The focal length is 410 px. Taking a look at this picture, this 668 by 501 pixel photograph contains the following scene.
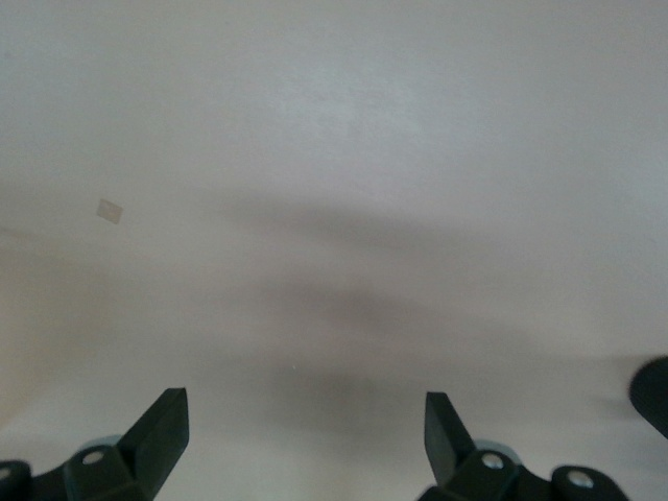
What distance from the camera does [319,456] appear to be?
559 millimetres

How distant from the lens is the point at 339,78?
446mm

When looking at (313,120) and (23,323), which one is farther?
(23,323)

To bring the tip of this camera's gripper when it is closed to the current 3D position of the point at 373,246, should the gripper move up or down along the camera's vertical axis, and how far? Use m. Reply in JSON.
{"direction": "up", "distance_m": 0.066}

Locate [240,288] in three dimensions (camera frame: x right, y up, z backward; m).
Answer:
(-0.120, -0.046, -0.506)

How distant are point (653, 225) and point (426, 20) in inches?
14.00

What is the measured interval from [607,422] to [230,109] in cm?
62.4

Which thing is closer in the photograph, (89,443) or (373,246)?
(373,246)

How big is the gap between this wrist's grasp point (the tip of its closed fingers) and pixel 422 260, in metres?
0.35

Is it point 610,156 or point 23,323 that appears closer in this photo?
point 610,156

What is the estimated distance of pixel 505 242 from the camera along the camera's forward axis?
18.97 inches

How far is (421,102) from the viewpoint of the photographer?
449mm

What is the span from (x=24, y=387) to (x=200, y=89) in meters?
0.47

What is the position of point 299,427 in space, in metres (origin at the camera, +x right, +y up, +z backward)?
(-0.051, -0.239, -0.549)

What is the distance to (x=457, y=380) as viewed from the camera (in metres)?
0.53

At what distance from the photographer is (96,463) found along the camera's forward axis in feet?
0.34

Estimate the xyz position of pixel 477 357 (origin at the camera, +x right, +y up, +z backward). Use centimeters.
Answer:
(18.1, -13.5, -51.7)

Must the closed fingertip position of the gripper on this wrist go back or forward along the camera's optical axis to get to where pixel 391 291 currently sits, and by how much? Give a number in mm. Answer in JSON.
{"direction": "forward", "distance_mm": 337}

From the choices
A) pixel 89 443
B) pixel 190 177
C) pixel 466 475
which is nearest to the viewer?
pixel 466 475

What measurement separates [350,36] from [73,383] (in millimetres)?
568

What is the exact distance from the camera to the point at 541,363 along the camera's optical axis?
20.33 inches

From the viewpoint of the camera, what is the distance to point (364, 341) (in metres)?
0.52

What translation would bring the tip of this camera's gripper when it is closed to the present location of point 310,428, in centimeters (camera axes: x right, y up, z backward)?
(-2.5, -18.1, -38.5)

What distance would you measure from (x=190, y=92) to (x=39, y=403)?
473 millimetres

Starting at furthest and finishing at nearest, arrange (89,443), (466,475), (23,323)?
1. (89,443)
2. (23,323)
3. (466,475)

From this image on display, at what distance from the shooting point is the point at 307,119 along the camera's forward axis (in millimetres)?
457

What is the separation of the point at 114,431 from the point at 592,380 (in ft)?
2.13
